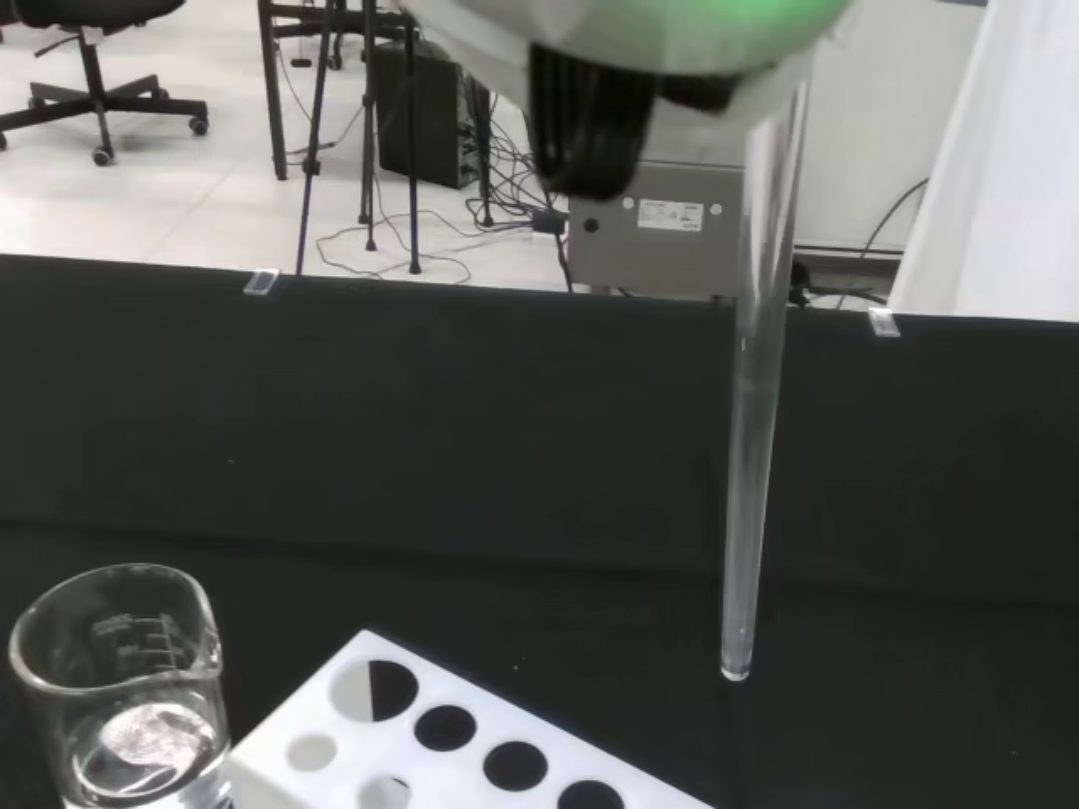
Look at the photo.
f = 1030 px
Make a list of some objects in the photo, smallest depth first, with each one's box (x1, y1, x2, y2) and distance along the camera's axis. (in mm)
- glass beaker: [8, 565, 231, 809], 418 mm
- white curtain: [890, 0, 1079, 322], 1326 mm
- gray metal box: [568, 162, 743, 297], 2245 mm
- black computer tower: [374, 40, 479, 189], 3045 mm

